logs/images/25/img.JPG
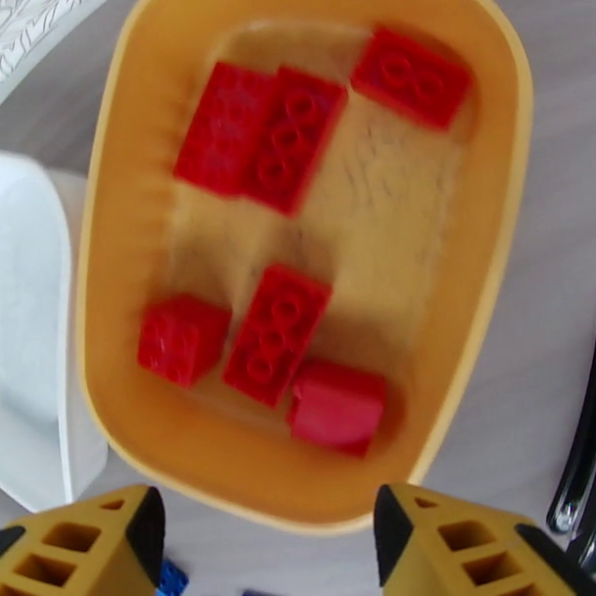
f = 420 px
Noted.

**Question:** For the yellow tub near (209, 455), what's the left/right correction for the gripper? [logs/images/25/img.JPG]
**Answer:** Left 3.6 centimetres

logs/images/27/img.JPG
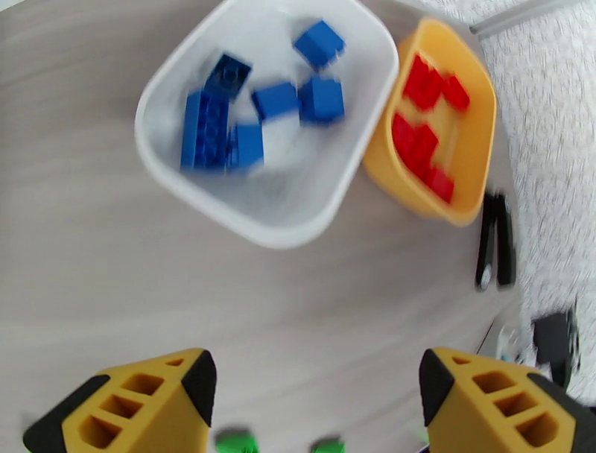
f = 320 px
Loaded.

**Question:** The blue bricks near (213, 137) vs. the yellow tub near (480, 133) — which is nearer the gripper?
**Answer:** The blue bricks

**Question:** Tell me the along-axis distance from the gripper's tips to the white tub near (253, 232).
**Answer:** 11.9 centimetres

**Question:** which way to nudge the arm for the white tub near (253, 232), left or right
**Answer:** Left

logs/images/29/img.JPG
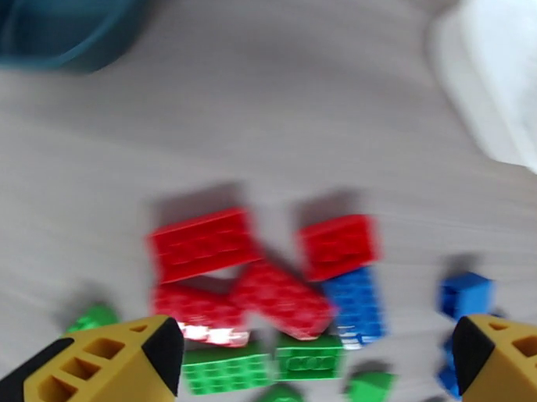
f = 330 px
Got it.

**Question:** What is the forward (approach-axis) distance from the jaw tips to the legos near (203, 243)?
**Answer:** 9.2 centimetres

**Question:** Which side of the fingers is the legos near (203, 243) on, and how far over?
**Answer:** Left 6.4 centimetres

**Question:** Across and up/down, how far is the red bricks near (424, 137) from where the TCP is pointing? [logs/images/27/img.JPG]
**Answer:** Right 13.2 centimetres / up 1.4 centimetres

